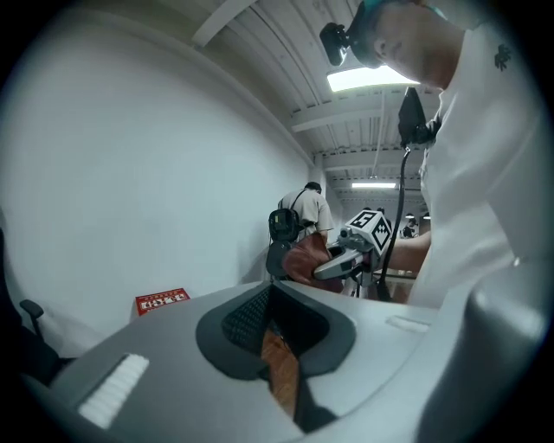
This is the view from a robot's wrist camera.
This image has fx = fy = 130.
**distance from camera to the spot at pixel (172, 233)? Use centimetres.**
~69.5 centimetres.

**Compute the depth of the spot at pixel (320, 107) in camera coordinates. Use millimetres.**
~1470 millimetres.

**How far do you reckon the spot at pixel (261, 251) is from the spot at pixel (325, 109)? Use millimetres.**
~2066 millimetres.

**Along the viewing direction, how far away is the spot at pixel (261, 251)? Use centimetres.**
~142.1 centimetres.

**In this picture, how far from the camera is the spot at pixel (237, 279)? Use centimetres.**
~112.2 centimetres.

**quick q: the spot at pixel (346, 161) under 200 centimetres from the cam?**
Nope.

